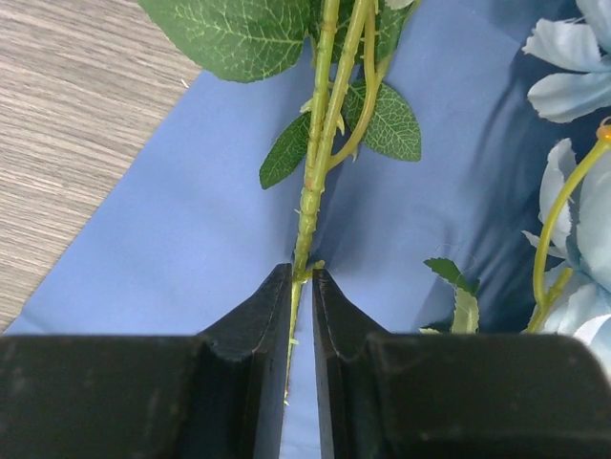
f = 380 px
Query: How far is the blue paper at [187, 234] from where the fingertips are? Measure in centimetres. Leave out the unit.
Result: 4.9
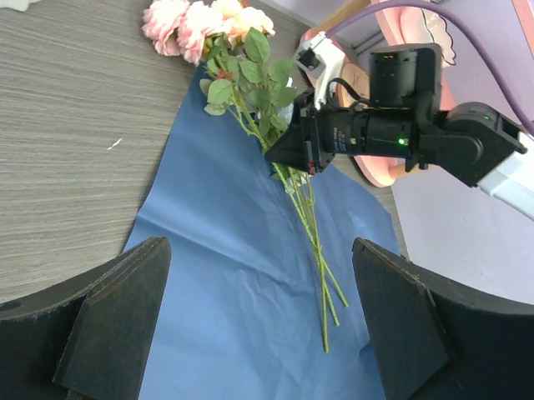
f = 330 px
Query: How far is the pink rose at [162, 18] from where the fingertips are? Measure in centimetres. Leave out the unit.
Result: 38.3
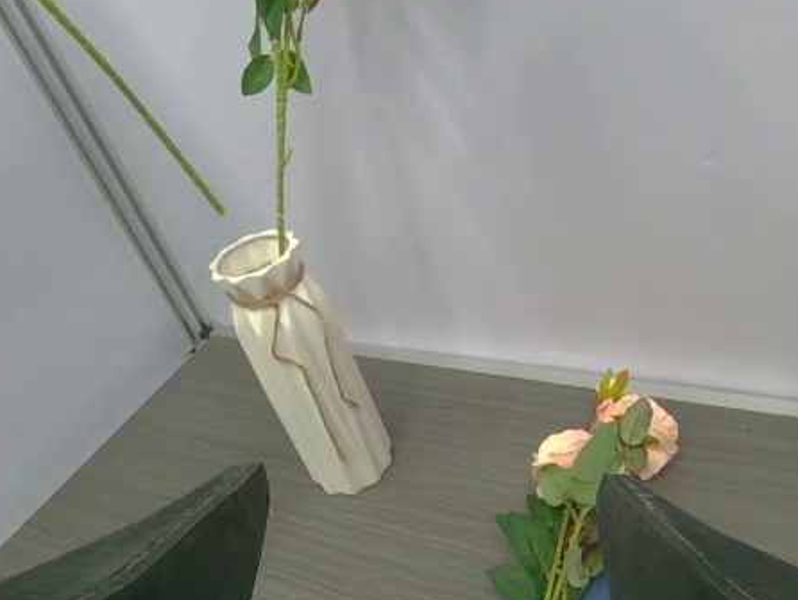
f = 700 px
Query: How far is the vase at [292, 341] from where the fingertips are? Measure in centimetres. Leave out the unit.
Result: 40.7
